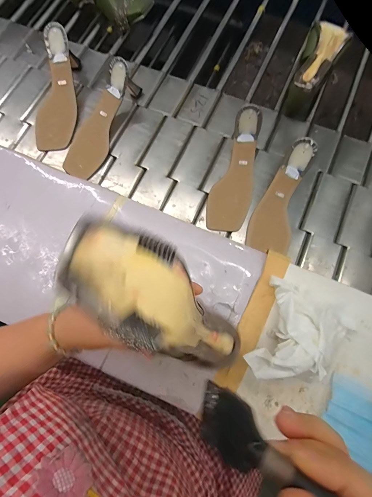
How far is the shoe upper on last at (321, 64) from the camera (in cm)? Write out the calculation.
Endpoints: (335, 24), (289, 117)
Actual size ≈ 20.5 cm
Apparent size = √((335 - 289)² + (117 - 24)²) = 104 px
Focal length ≈ 270 px
Distance from the camera = focal length × actual size / apparent size = 270 × 20.5 / 104 = 53.2 cm
